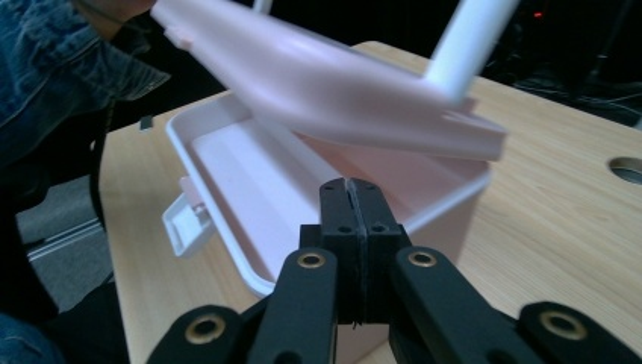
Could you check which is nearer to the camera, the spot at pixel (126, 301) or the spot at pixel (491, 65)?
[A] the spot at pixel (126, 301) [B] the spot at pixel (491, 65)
A
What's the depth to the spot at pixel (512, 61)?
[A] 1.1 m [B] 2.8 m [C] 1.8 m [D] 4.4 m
C
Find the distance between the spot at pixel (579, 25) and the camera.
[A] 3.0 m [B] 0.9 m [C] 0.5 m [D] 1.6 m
D
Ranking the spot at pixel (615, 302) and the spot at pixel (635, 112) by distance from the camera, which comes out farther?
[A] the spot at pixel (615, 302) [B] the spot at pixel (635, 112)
B
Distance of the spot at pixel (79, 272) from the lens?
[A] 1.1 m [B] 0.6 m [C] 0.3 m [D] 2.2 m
A
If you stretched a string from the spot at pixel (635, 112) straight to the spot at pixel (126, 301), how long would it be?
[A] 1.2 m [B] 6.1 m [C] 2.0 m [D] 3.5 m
C
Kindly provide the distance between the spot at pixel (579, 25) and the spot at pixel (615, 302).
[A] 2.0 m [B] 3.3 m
A
